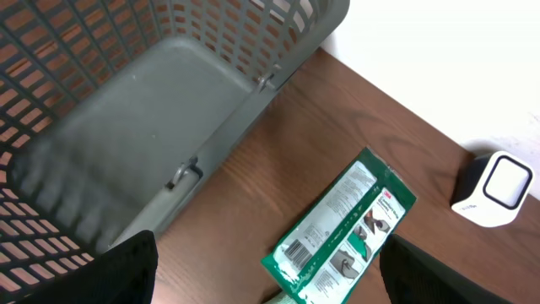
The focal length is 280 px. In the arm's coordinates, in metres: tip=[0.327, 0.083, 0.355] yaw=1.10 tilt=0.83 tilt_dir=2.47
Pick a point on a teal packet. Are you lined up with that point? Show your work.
Teal packet: pixel (317, 262)
Where the gripper would land if lowered straight down: (221, 252)
Error right in the image ≈ 0.146 m
Error up in the image ≈ -0.013 m
Image right, in the arm's axes = (cos(yaw), sin(yaw)) = (cos(1.10), sin(1.10)) = (0.454, 0.891)
Image up, in the arm's axes = (-sin(yaw), cos(yaw)) = (-0.891, 0.454)
Move = error right · image right + error up · image up = 0.146 · (0.454, 0.891) + (-0.013) · (-0.891, 0.454) = (0.078, 0.124) m
New position = tip + move = (0.327, 0.083) + (0.078, 0.124) = (0.405, 0.207) m
Length of the move = √(0.078² + 0.124²) = 0.146 m
Lined up (within 0.02 m)? 0.146 ≥ 0.02, so no
